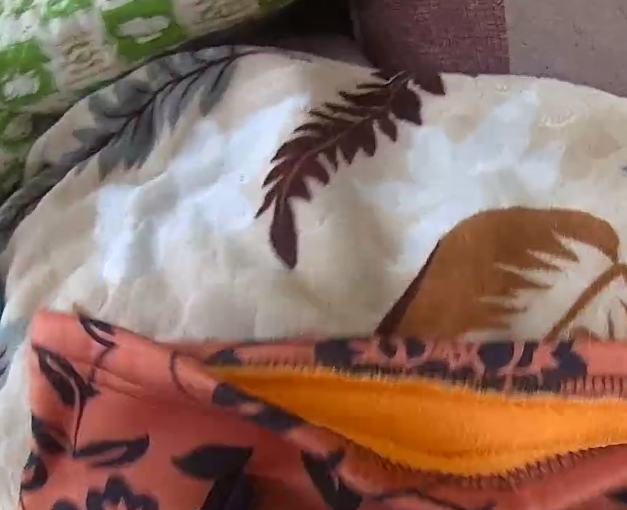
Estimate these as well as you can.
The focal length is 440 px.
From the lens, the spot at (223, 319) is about 161 mm away.
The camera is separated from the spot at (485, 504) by 81 mm.
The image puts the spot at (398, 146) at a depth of 197 mm.
